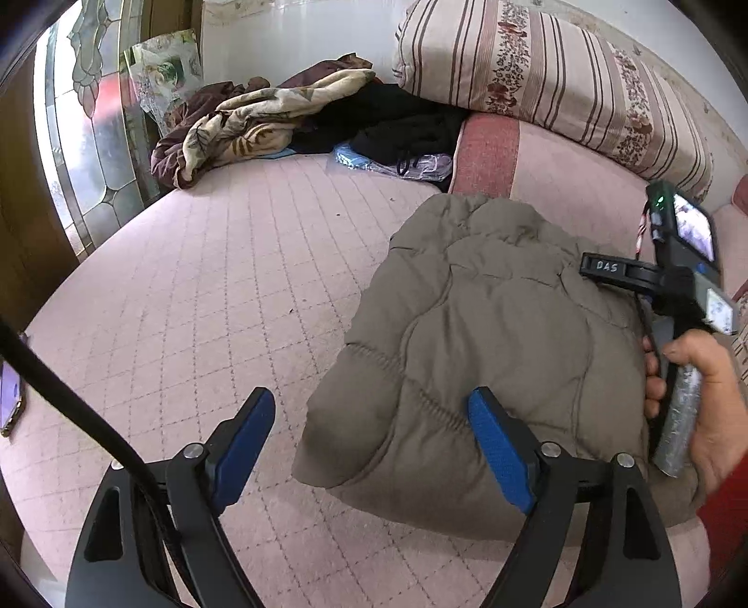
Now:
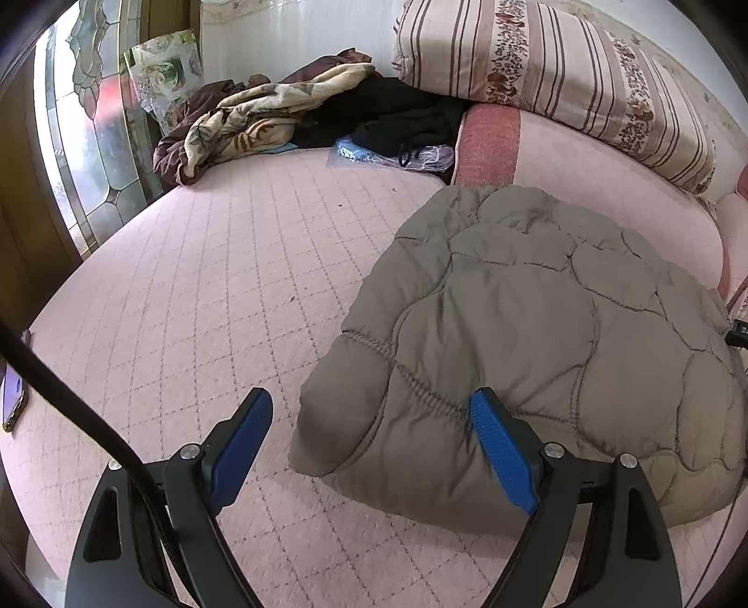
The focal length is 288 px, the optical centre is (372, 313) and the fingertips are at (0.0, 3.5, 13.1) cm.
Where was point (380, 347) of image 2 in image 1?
[388, 361]
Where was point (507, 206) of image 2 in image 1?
[497, 220]
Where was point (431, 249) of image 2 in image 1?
[428, 260]
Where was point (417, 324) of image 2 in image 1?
[425, 339]
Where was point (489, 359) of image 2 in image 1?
[495, 374]
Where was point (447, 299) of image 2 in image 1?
[453, 313]
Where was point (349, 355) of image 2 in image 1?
[356, 370]
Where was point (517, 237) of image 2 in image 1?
[510, 251]
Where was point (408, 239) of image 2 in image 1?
[404, 249]
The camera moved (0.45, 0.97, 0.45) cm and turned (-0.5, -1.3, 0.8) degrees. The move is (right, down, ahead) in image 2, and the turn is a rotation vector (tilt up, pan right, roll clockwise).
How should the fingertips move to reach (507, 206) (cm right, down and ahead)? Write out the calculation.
Same point in image 1: (497, 220)
Lens distortion: too large to triangulate
Estimated depth: about 22.9 cm
Right of the camera: about 12.3 cm
Down from the camera: about -9.7 cm
Offset = (right, down, depth) - fingertips = (12.3, -9.7, 22.9) - (0.0, 3.5, 13.1) = (12.3, -13.2, 9.8) cm
Between the fingers? no
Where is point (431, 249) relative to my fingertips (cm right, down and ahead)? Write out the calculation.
Same point in image 1: (428, 260)
Lens distortion: too large to triangulate
Estimated depth: about 19.4 cm
Right of the camera: about 4.1 cm
Down from the camera: about -4.5 cm
Offset = (right, down, depth) - fingertips = (4.1, -4.5, 19.4) - (0.0, 3.5, 13.1) = (4.1, -8.0, 6.3) cm
Between the fingers? no
